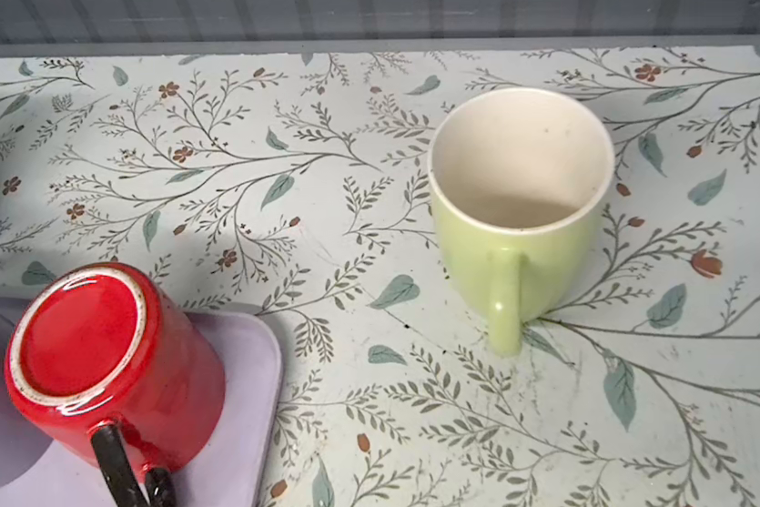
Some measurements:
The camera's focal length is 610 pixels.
Q1. To bring the red mug at pixel <108, 359> to the green mug at pixel <518, 200>, should the robot move it toward the left or the right side of the image?
[A] right
[B] left
A1. A

Q2. Toward the red mug at pixel <108, 359>, does the green mug at pixel <518, 200> need to move up or down in the image?
[A] down
[B] up
A2. A

